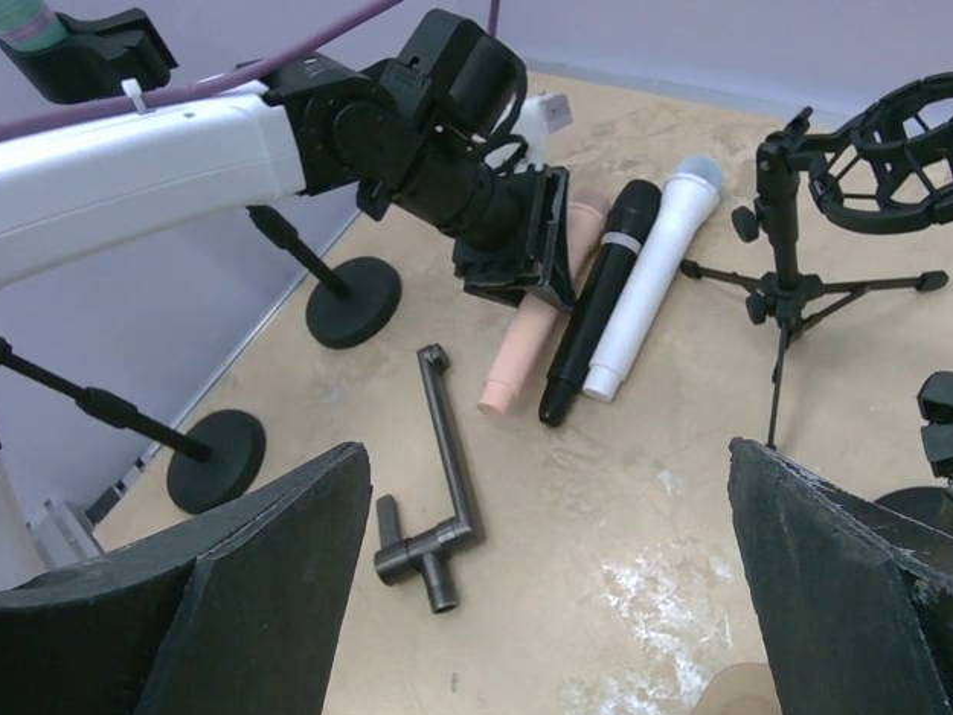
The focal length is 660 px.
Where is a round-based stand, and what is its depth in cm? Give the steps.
Position in the image: (203, 484)
Opposite edges: (186, 511), (247, 413)
Size in the image = sqrt((247 - 186)^2 + (511 - 413)^2) = 115 px
Actual size: about 10.8 cm
Depth = focal length * actual size / size in the image = 660 * 10.8 / 115 = 62.0 cm
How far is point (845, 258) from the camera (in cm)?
52.6
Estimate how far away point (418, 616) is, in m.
0.51
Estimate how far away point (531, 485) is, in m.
0.53
